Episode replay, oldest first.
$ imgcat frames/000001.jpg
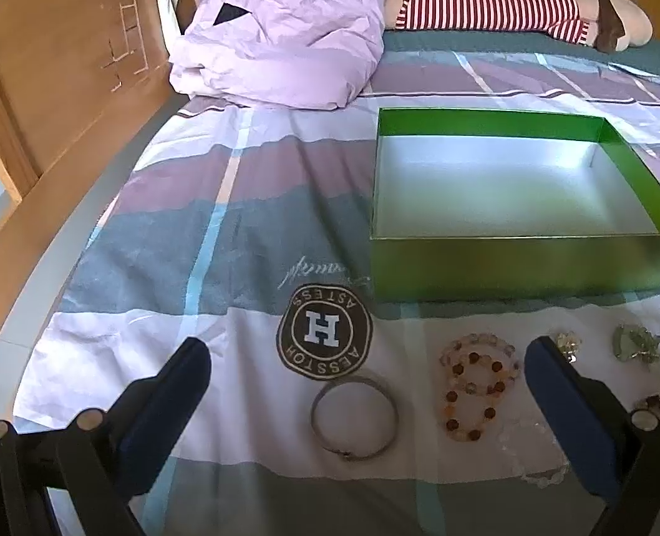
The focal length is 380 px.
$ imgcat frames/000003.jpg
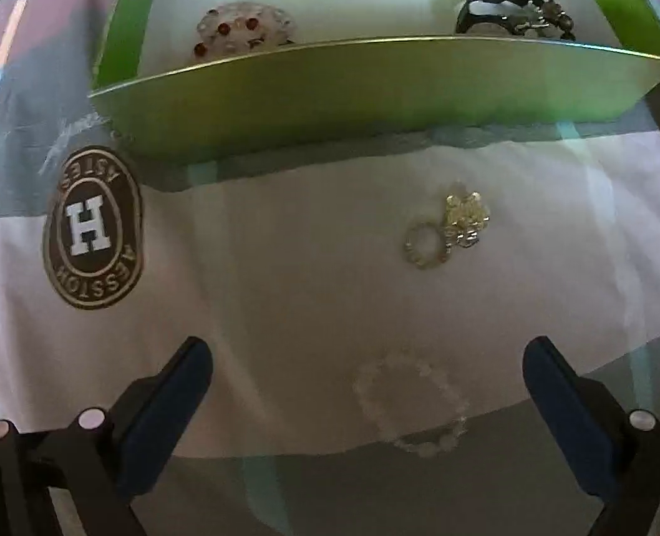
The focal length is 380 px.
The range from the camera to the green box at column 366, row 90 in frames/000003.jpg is six inches.
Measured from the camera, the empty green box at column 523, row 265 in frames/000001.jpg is ten inches away.
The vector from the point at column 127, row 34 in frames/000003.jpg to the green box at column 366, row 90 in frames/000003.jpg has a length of five inches.
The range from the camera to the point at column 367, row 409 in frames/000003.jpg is six inches.
